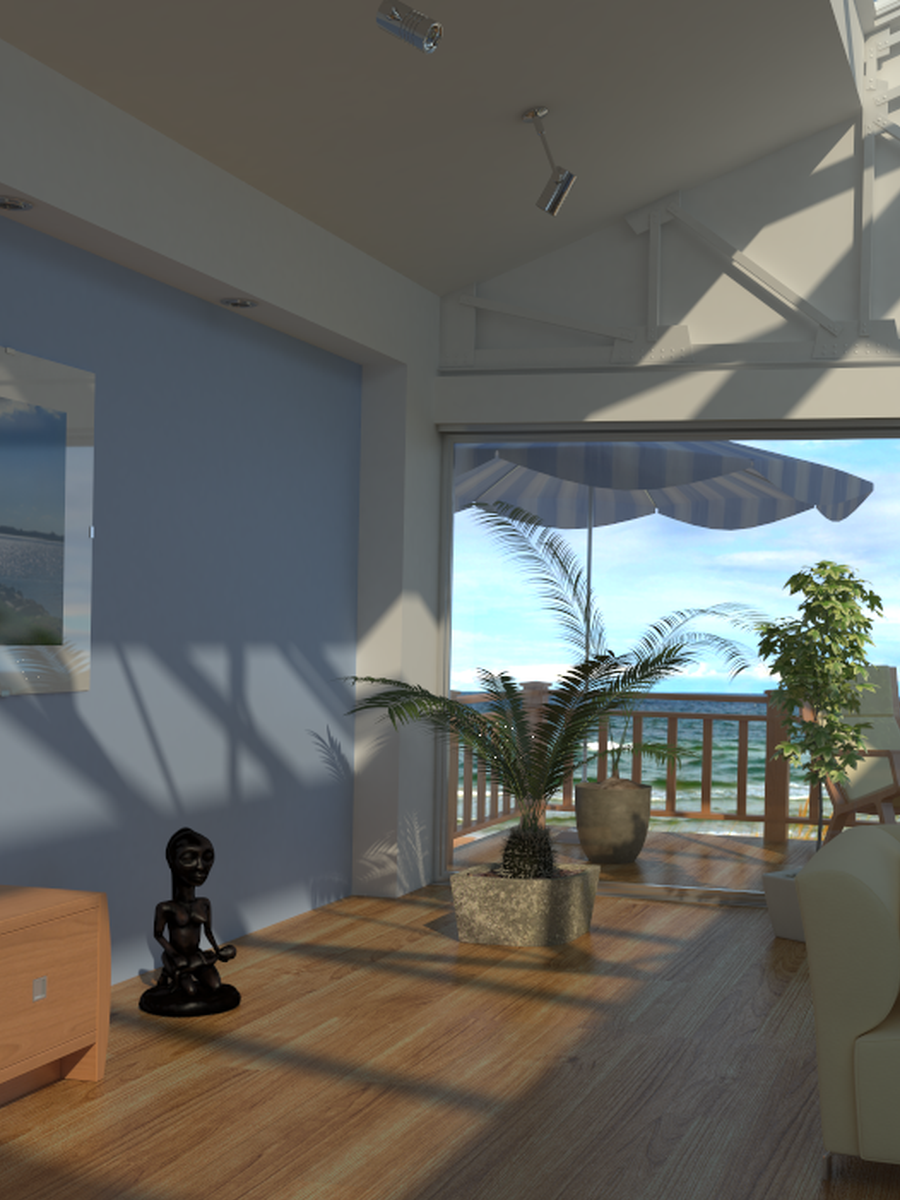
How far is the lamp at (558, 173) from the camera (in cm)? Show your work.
Opposite edges: (539, 105), (556, 215)
True size ~ 37.7 cm
Apparent size = sqrt((556 - 539)**2 + (215 - 105)**2) = 111 px
Focal length ~ 1520 px
Depth = focal length * true size / apparent size = 1520 * 37.7 / 111 = 516.3 cm
